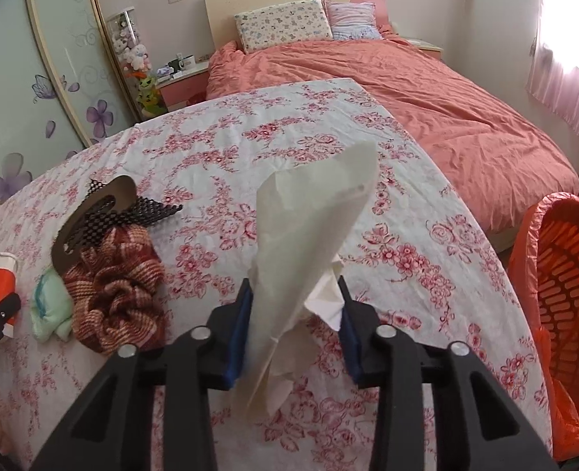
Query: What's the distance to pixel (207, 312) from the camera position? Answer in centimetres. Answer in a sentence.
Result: Looking through the camera, pixel (207, 312) is about 13.0 cm away.
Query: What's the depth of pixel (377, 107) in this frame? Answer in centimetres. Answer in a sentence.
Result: The distance from the camera to pixel (377, 107) is 24.4 cm.
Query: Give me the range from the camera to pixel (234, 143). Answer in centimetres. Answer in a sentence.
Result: Relative to the camera, pixel (234, 143) sits at a depth of 22.5 cm.
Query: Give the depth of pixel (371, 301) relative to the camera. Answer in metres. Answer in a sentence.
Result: Measured from the camera, pixel (371, 301) is 0.124 m away.
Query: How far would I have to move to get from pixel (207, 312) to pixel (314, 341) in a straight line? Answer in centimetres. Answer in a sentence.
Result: Measured point to point, pixel (207, 312) and pixel (314, 341) are 6.0 cm apart.
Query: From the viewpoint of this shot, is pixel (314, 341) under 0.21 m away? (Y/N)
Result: Y
